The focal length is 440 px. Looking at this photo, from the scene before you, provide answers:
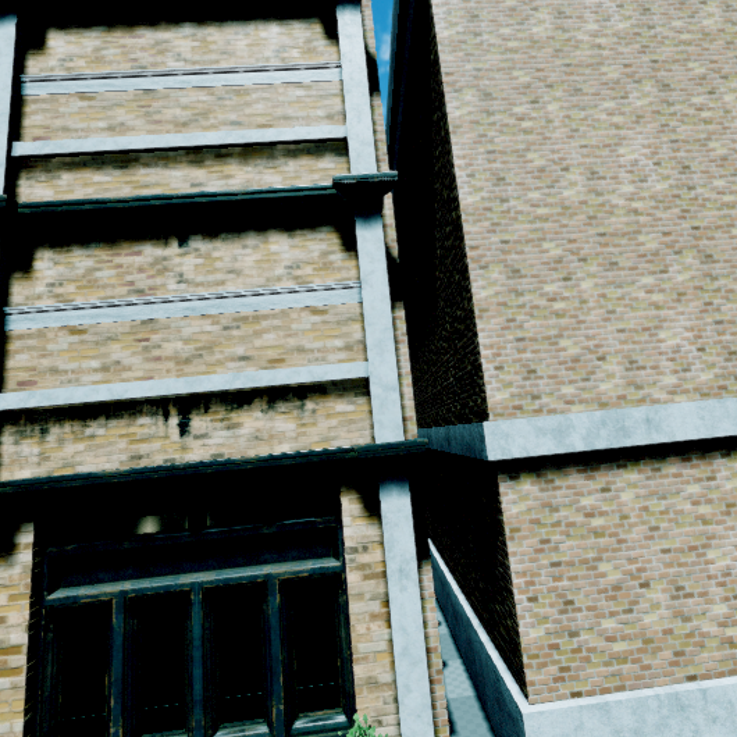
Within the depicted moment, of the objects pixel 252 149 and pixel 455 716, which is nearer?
pixel 252 149

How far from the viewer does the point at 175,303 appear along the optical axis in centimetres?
481

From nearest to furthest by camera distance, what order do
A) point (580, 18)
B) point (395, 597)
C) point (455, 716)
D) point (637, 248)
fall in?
point (395, 597) → point (637, 248) → point (580, 18) → point (455, 716)

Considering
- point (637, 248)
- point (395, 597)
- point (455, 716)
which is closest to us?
point (395, 597)

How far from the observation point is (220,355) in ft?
15.6

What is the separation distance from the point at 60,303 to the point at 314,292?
2643 millimetres

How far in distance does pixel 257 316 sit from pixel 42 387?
226 cm

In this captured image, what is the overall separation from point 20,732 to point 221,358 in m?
3.69

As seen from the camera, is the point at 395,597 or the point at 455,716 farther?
the point at 455,716

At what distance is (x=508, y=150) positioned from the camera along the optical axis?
5149mm

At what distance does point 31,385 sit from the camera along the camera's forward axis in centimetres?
470

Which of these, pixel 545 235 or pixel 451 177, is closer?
pixel 545 235

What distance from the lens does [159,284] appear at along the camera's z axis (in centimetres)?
485

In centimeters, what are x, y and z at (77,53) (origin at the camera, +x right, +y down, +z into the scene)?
(-346, -377, 526)

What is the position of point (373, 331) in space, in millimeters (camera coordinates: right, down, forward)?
(56, -399, 4624)

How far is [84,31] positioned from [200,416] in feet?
16.1

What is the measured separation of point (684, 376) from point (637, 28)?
4.56 metres

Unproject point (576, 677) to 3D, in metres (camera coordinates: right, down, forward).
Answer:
(2.00, 2.95, 4.35)

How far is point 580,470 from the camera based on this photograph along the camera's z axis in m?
4.62

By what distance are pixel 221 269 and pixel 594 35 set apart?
5.56 metres

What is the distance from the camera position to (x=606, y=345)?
15.8ft

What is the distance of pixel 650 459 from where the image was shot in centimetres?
464

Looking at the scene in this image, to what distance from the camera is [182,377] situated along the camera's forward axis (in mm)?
4628
